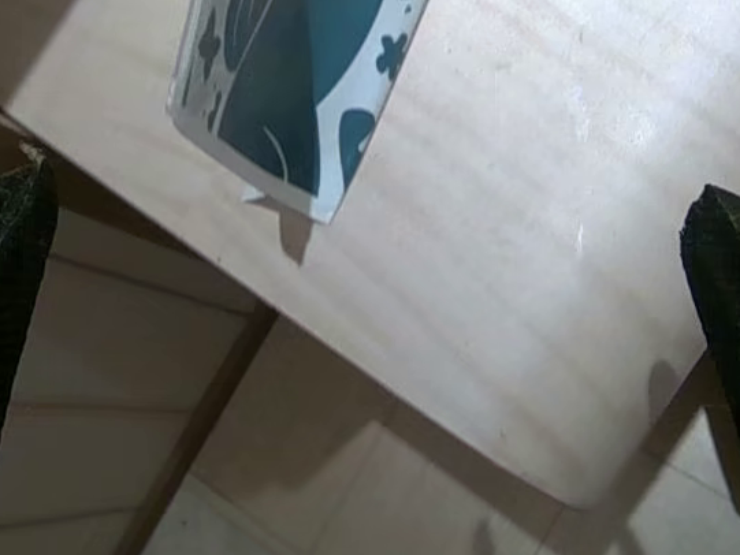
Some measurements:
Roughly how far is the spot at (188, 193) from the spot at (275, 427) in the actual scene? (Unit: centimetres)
The actual distance between the spot at (188, 193) and the spot at (275, 427) is close to 83.2 cm.
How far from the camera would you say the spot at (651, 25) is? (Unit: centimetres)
The depth at the spot at (651, 25) is 22.7 cm.
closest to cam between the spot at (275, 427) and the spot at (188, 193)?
In the depth comparison of the spot at (275, 427) and the spot at (188, 193), the closer one is the spot at (188, 193).
